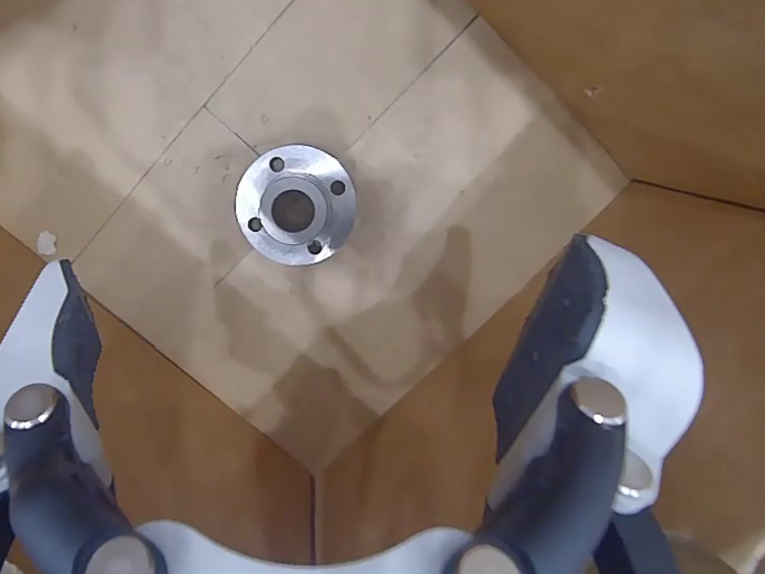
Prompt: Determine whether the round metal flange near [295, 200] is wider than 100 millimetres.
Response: No.

